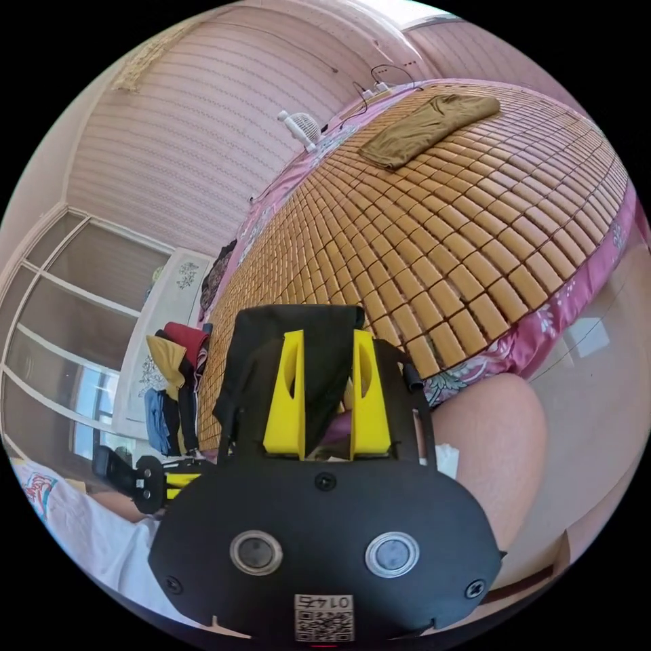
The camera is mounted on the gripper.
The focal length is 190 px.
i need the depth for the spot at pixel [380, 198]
26.7 centimeters
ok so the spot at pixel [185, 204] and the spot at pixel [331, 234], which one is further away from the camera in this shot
the spot at pixel [185, 204]
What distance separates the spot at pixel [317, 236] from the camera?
37.8 centimeters
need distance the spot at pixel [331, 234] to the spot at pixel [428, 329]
27.1 centimeters
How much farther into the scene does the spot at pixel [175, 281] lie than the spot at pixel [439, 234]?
127.7 centimeters
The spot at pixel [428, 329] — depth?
16.9 centimeters
